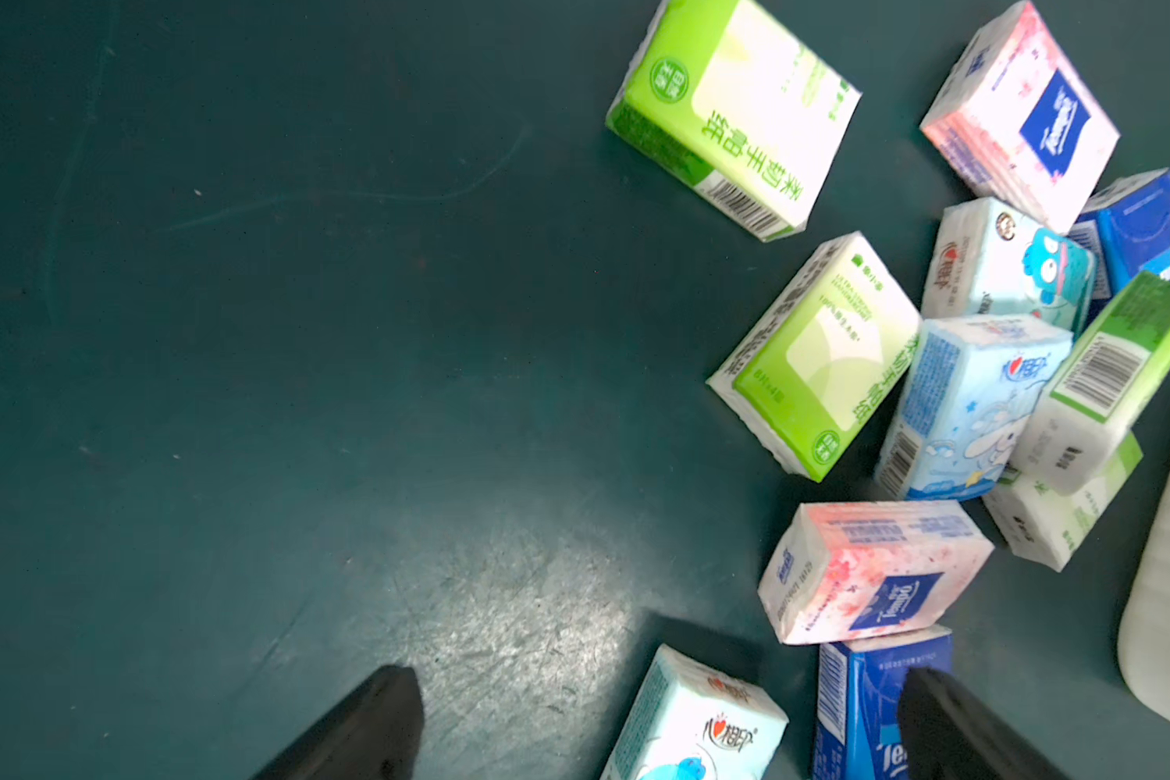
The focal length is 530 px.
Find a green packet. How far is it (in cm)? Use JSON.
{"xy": [729, 104], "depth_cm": 16.7}
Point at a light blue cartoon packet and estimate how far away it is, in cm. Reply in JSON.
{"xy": [703, 728], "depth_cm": 18.6}
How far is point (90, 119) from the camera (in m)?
0.14
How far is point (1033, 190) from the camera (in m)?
0.21
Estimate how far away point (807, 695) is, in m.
0.23
